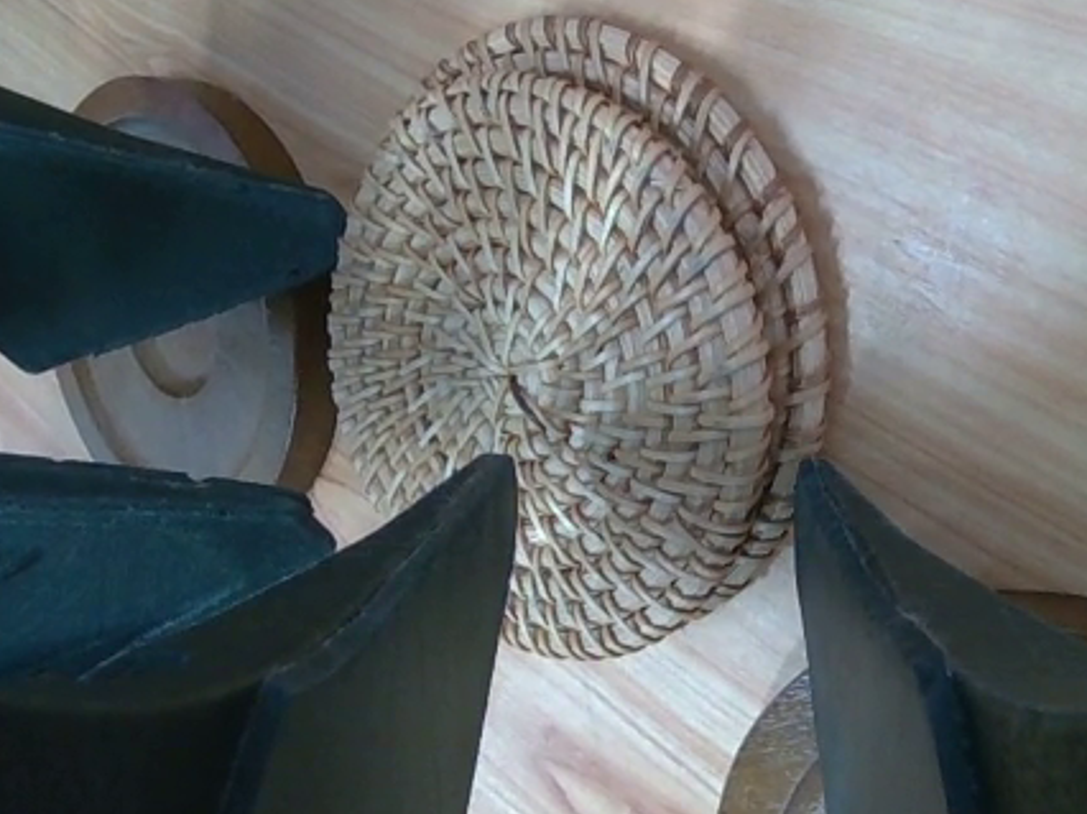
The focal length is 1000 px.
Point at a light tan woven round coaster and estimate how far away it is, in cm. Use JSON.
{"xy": [544, 307], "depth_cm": 16.1}
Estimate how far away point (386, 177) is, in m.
0.18
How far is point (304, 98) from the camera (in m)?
0.21
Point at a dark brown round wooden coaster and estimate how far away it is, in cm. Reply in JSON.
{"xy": [223, 396], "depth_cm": 22.6}
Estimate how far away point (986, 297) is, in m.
0.13
